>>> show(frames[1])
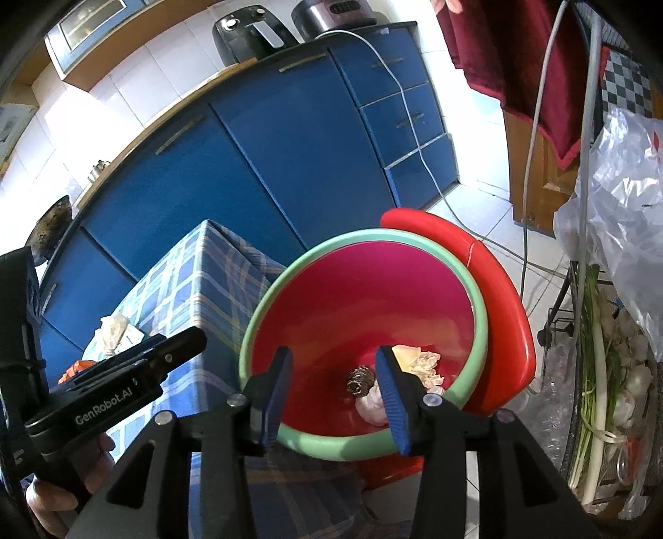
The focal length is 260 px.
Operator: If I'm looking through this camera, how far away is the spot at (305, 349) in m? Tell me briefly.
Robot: That's 0.338 m.
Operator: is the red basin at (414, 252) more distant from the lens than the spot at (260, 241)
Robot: No
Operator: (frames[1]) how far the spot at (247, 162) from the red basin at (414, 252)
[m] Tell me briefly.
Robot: About 0.535 m, straight-line.
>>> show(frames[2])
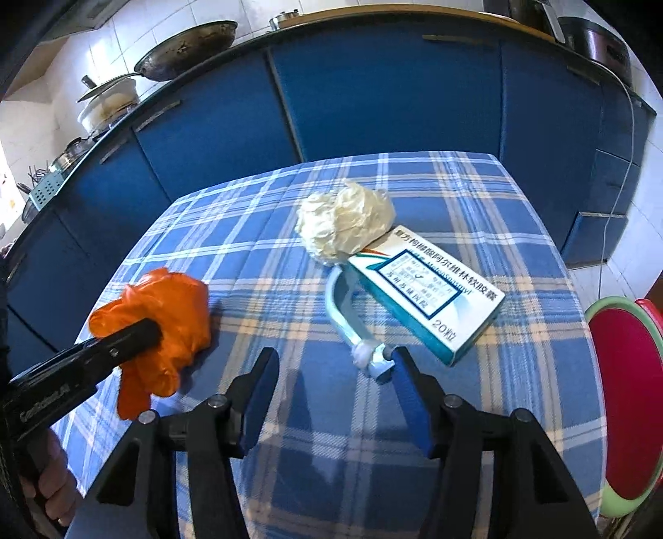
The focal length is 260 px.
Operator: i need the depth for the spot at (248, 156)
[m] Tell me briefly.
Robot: That's 0.485 m.
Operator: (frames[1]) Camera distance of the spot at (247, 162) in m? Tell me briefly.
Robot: The depth is 0.587 m.
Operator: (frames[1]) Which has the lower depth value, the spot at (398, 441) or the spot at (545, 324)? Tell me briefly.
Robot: The spot at (398, 441), it seems.
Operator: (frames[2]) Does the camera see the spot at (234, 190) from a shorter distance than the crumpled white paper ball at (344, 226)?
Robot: No
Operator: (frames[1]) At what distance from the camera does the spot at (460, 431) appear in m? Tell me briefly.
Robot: About 0.061 m.
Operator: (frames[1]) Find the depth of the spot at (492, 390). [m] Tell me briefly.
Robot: Roughly 0.182 m.
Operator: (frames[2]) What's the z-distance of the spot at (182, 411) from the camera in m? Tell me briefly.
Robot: It's about 0.135 m away.
